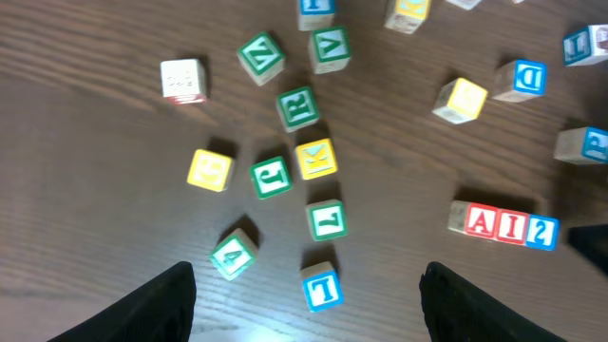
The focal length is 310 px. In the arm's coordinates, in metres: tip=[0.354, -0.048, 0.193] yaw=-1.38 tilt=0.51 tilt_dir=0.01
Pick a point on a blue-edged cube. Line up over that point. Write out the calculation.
Blue-edged cube: at (520, 85)
Spot straight below the gripper: (283, 215)
Offset right in the picture ≈ 0.217 m
Offset up in the picture ≈ 0.124 m
Picture right, in the arm's axes = (cos(yaw), sin(yaw)) = (cos(-1.38), sin(-1.38)) = (0.190, -0.982)
Picture up, in the arm's axes = (-sin(yaw), cos(yaw)) = (0.982, 0.190)
Move = offset right × picture right + offset up × picture up = 0.217 × (0.190, -0.982) + 0.124 × (0.982, 0.190) = (0.163, -0.190) m
New position = tip + move = (0.354, -0.048) + (0.163, -0.190) = (0.517, -0.238) m
Distance to move = √(0.163² + (-0.190)²) = 0.250 m
Lined up before moving (within 0.02 m)? 0.250 ≥ 0.02, so no
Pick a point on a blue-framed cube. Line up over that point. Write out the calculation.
Blue-framed cube: at (543, 226)
Spot straight below the gripper: (283, 215)
Offset right in the picture ≈ 0.240 m
Offset up in the picture ≈ -0.007 m
Picture right, in the arm's axes = (cos(yaw), sin(yaw)) = (cos(-1.38), sin(-1.38)) = (0.190, -0.982)
Picture up, in the arm's axes = (-sin(yaw), cos(yaw)) = (0.982, 0.190)
Move = offset right × picture right + offset up × picture up = 0.240 × (0.190, -0.982) + (-0.007) × (0.982, 0.190) = (0.039, -0.237) m
New position = tip + move = (0.354, -0.048) + (0.039, -0.237) = (0.393, -0.285) m
Distance to move = √(0.039² + (-0.237)²) = 0.240 m
Lined up before moving (within 0.02 m)? 0.240 ≥ 0.02, so no
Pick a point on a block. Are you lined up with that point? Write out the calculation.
Block: at (260, 55)
Spot straight below the gripper: (283, 215)
Offset right in the picture ≈ -0.023 m
Offset up in the picture ≈ 0.141 m
Picture right, in the arm's axes = (cos(yaw), sin(yaw)) = (cos(-1.38), sin(-1.38)) = (0.190, -0.982)
Picture up, in the arm's axes = (-sin(yaw), cos(yaw)) = (0.982, 0.190)
Move = offset right × picture right + offset up × picture up = -0.023 × (0.190, -0.982) + 0.141 × (0.982, 0.190) = (0.134, 0.049) m
New position = tip + move = (0.354, -0.048) + (0.134, 0.049) = (0.488, 0.001) m
Distance to move = √(0.134² + 0.049²) = 0.143 m
Lined up (within 0.02 m)? 0.143 ≥ 0.02, so no
